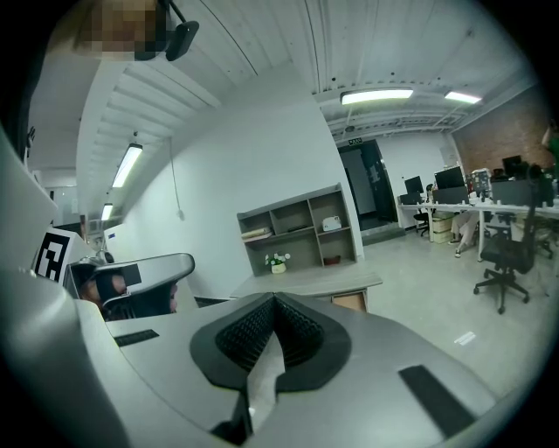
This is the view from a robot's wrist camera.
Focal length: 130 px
Q: I want to know how far the point at (355, 176) is from the camera.
A: 11.7 ft.
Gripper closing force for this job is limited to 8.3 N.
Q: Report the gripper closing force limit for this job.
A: 8.3 N
Q: From where this photo was taken, how far away is the small flower pot at (278, 262)?
A: 3.5 ft.
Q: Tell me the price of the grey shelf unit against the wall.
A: Can't tell from the photo.
Q: Guess how far the point at (312, 313) is from the lens.
A: 0.2 ft.
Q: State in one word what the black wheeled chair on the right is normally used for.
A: Sitting
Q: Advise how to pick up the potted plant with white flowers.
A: Grip the pot, keep it upright.
